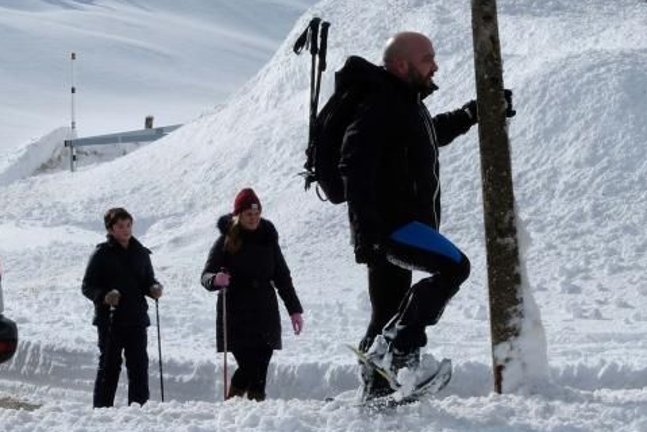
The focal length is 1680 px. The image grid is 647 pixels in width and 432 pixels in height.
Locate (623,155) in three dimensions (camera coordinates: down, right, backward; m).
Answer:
(-0.65, 3.23, -18.05)

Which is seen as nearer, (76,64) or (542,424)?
(542,424)

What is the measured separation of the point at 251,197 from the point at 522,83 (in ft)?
33.7

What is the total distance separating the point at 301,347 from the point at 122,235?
2.60 meters

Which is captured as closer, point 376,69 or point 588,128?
point 376,69

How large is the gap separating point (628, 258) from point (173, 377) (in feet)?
18.6

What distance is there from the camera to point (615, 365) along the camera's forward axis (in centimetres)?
1104

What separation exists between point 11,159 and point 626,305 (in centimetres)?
1975

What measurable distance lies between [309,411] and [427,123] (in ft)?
4.21

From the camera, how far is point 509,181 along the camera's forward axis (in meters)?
7.58

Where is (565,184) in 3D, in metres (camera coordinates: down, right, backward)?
(-0.34, 2.57, -17.87)

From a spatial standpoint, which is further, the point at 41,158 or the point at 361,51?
the point at 41,158

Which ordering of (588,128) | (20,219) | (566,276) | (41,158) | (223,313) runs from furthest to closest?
(41,158), (20,219), (588,128), (566,276), (223,313)

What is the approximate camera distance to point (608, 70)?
1955 centimetres

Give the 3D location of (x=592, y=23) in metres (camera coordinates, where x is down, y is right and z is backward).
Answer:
(-2.61, 3.64, -22.73)

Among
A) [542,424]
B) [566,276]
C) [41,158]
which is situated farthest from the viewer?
[41,158]

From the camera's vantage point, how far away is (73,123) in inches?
1401

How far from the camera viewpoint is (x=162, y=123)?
42.5 metres

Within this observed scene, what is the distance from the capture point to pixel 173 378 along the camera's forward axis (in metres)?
12.2

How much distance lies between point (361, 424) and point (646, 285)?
363 inches

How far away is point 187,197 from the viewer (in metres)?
22.7

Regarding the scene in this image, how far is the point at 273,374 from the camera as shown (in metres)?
11.7

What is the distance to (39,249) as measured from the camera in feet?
69.1
